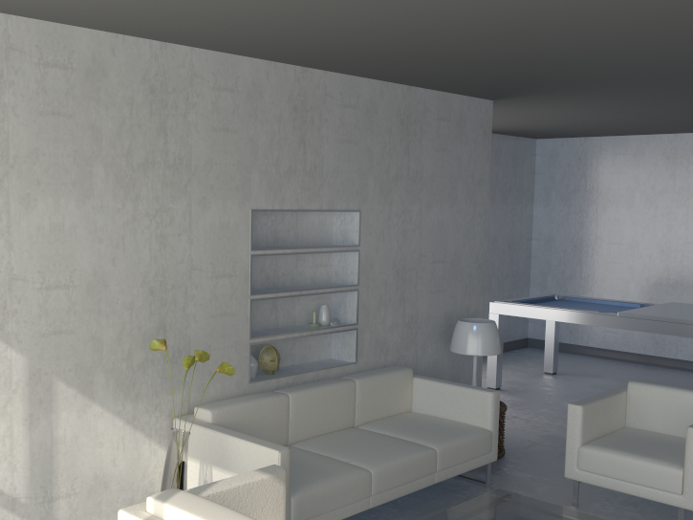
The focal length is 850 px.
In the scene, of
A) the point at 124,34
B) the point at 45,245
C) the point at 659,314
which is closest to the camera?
the point at 45,245

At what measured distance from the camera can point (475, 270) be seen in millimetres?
6439

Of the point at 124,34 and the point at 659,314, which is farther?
the point at 659,314

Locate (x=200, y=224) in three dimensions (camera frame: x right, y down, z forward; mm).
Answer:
(-772, -189, 4442)

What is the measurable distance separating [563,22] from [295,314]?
247 cm

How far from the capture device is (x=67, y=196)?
3.85 metres

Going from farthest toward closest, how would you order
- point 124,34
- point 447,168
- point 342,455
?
point 447,168 > point 342,455 > point 124,34

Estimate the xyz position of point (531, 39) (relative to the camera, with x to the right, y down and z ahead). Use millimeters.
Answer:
(866, -1031, 4048)

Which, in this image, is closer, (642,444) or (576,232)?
(642,444)

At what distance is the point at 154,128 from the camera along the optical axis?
13.7 feet

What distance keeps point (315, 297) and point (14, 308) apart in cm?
218

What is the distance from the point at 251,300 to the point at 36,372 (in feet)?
4.37

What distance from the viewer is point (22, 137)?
367 centimetres

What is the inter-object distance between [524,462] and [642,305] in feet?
9.64

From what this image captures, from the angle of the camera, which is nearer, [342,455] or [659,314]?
[342,455]

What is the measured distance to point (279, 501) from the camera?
3552 mm

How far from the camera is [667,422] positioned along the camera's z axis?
514 centimetres

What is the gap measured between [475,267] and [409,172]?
3.55 feet

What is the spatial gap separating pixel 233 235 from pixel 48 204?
3.68 feet

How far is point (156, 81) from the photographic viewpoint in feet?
13.7

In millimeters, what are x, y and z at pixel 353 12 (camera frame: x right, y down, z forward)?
(26, -1013, 3511)

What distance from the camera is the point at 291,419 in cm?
472

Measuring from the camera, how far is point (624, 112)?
7147 millimetres
